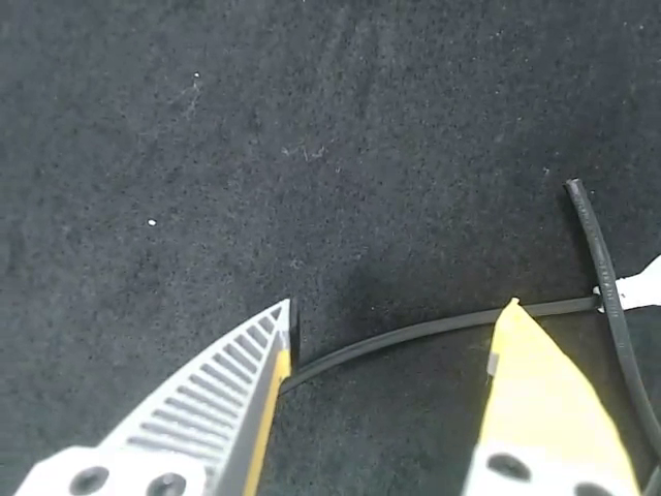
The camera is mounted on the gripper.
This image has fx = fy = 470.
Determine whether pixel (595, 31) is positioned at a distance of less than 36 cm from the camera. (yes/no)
yes
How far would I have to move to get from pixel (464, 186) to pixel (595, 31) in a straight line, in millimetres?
69 mm
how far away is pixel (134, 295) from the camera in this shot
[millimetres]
157 mm
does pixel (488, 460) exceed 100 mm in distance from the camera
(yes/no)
no
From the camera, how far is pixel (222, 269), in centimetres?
15.7 cm
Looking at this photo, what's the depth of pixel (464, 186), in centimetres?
15.9 cm
